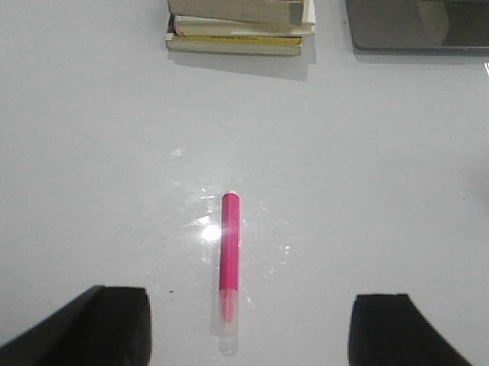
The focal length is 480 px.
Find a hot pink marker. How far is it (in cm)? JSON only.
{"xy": [230, 203], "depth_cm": 43.1}
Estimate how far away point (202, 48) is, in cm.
54.6
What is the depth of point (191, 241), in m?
0.421
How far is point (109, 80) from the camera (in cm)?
52.4
